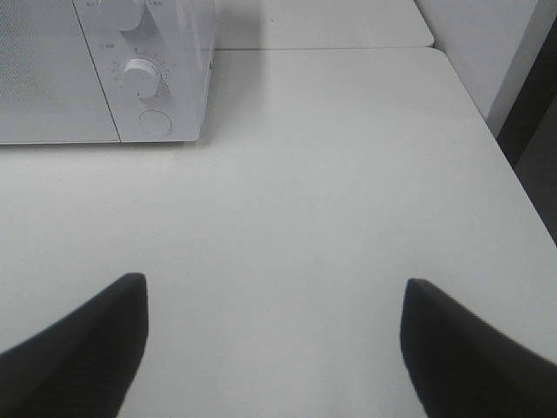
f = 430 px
**If the gripper were to line up with the microwave at <96, 70>, would it shift left or right?
Options: right | left**
left

**wrist cam: the microwave at <96, 70> above or below the jaws' center line, how far
Options: up by 3.1 cm | down by 3.1 cm**
up by 3.1 cm

